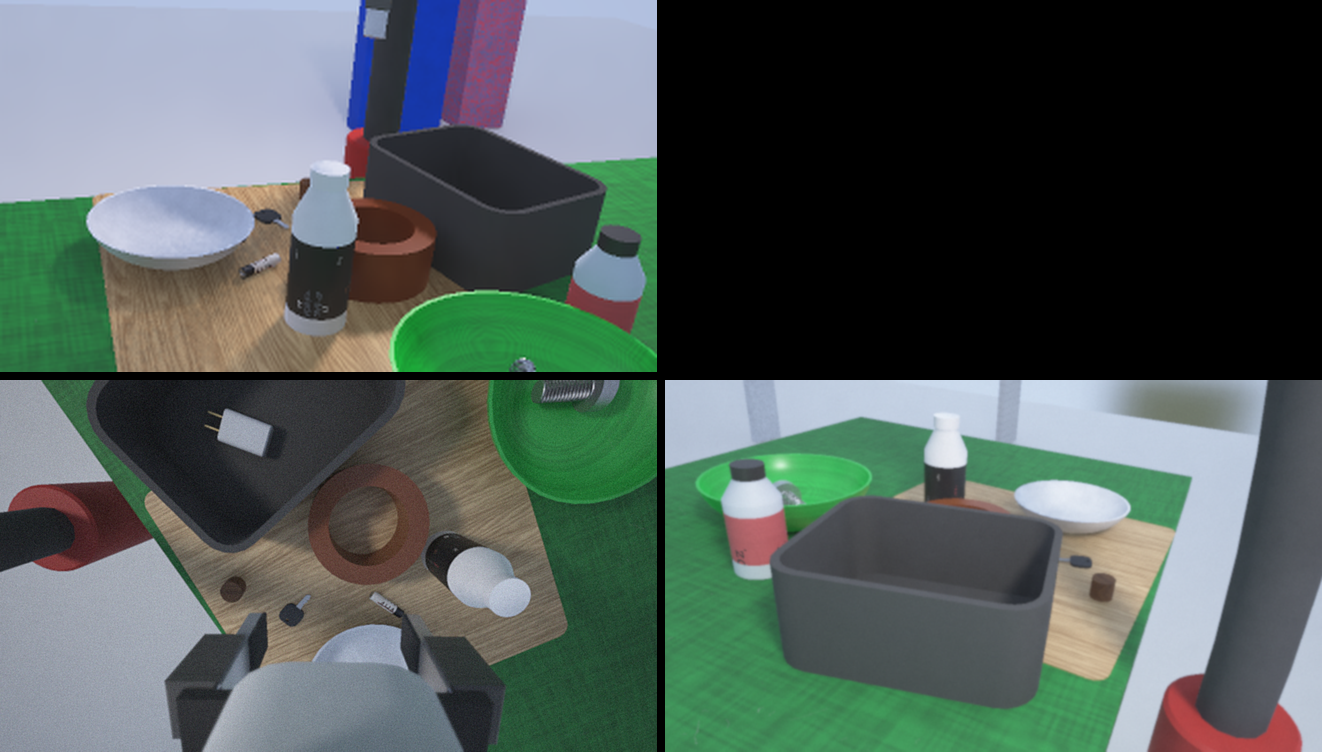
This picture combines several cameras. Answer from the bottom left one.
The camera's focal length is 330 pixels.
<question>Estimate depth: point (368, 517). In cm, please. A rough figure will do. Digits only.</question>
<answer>35</answer>
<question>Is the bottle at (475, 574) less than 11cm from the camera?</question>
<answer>No</answer>
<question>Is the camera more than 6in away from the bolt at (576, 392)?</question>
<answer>Yes</answer>
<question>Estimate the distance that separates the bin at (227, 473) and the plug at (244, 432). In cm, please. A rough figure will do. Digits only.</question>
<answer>5</answer>
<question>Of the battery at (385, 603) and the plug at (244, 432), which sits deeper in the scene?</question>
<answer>battery</answer>
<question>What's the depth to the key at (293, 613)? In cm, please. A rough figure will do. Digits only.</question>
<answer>38</answer>
